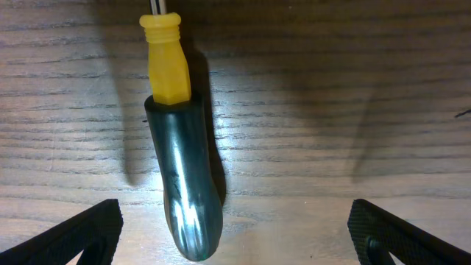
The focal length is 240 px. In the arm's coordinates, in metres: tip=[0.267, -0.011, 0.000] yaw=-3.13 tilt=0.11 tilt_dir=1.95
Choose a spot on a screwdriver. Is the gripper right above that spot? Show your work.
Screwdriver: at (174, 107)
Where the gripper would land: (231, 190)
Offset right in the picture ~ -0.017 m
Offset up in the picture ~ 0.049 m
Picture right, in the arm's axes = (cos(yaw), sin(yaw)) = (cos(-3.13), sin(-3.13)) = (-1.000, -0.012)
Picture up, in the arm's axes = (-sin(yaw), cos(yaw)) = (0.012, -1.000)
Move = offset right * picture right + offset up * picture up = -0.017 * (-1.000, -0.012) + 0.049 * (0.012, -1.000) = (0.018, -0.049) m
Goal = tip + move = (0.267, -0.011) + (0.018, -0.049) = (0.285, -0.060) m
Length of the move = sqrt(0.018**2 + (-0.049)**2) = 0.052 m
Lined up (within 0.02 m)? 0.052 >= 0.02, so no
